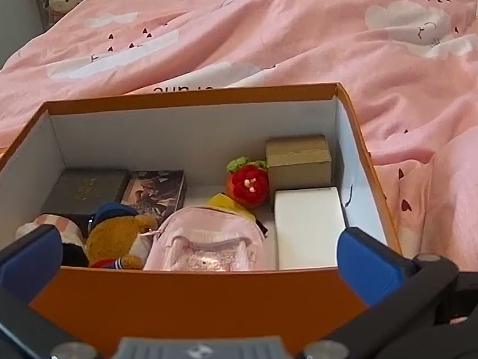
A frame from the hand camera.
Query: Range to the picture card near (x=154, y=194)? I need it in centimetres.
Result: approximately 41.9 cm
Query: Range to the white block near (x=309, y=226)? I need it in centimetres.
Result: approximately 35.0 cm
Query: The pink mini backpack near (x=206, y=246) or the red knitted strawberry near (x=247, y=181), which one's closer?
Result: the pink mini backpack
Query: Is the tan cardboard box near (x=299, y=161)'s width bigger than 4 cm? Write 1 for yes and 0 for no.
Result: 1
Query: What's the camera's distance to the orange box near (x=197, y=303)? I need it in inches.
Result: approximately 9.0 in
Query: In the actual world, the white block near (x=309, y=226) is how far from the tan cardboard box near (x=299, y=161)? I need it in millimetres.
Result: approximately 61 mm
